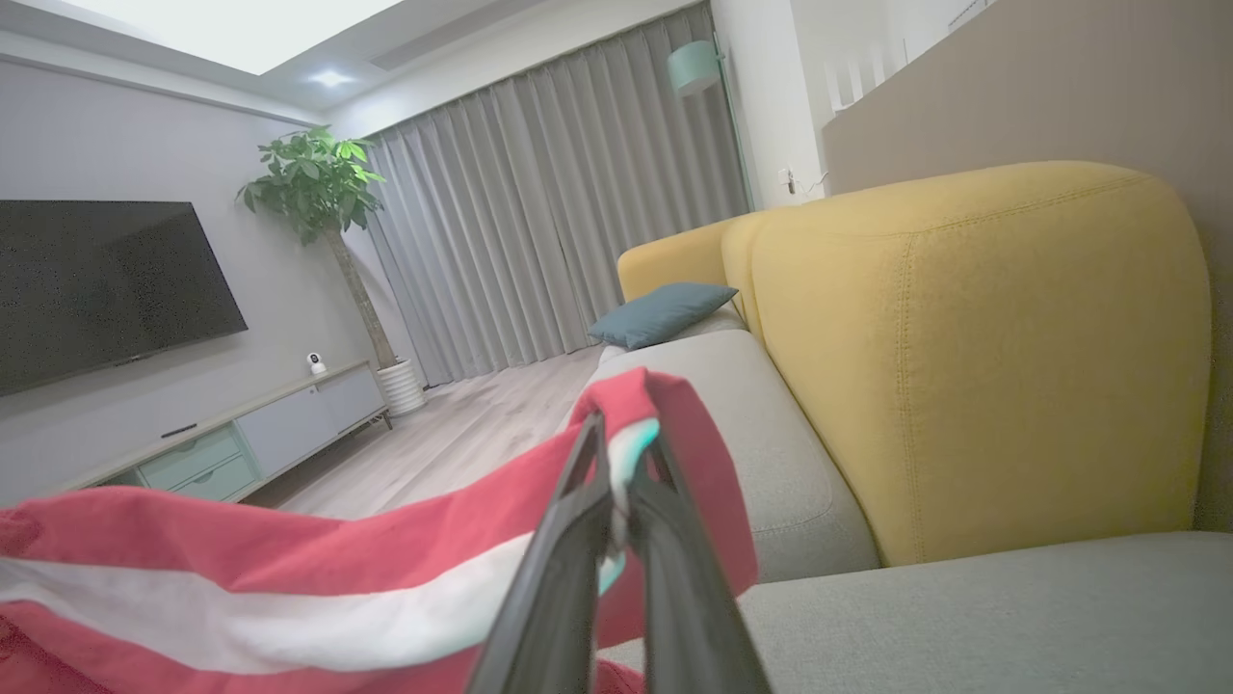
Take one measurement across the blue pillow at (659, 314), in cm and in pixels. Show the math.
Physical size ≈ 47.0 cm
Edges: (605, 341), (719, 286)
Apparent size = sqrt((719 - 605)^2 + (341 - 286)^2) = 127 px
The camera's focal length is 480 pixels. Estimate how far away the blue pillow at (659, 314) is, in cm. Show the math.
Depth = focal length * physical size / apparent size = 480 * 47.0 / 127 = 177.6 cm
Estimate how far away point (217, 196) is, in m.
2.628
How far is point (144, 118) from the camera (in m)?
2.301
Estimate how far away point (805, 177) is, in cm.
180.0
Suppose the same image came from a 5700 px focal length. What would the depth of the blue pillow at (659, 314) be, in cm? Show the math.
Depth = focal length * physical size / apparent size = 5700 * 47.0 / 127 = 2109.4 cm
